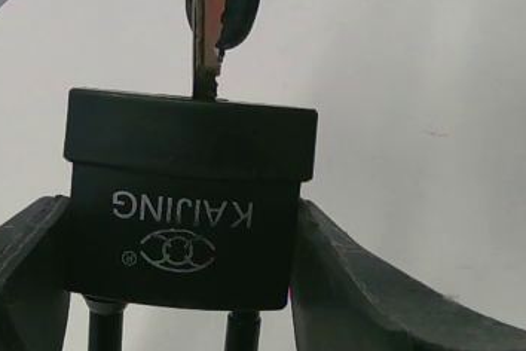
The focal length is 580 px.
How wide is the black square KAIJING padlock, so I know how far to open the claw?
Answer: approximately 50 mm
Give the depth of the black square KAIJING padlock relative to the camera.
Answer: approximately 129 mm
